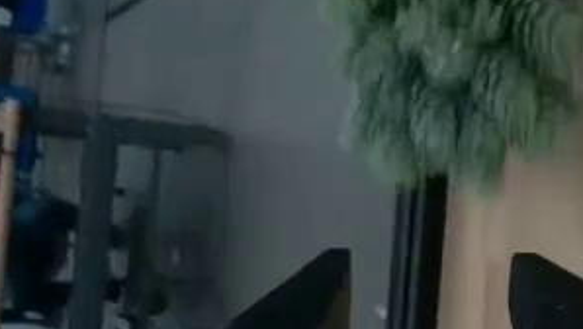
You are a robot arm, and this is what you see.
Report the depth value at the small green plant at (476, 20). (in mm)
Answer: About 244 millimetres.
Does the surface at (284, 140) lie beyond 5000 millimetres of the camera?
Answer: No.
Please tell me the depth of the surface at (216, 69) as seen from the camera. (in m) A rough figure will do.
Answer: Close to 3.24 metres.
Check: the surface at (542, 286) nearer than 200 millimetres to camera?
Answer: Yes.
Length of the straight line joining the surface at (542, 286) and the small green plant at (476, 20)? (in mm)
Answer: Somewhere around 180 millimetres.
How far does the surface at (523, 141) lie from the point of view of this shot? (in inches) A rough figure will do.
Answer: About 10 inches.
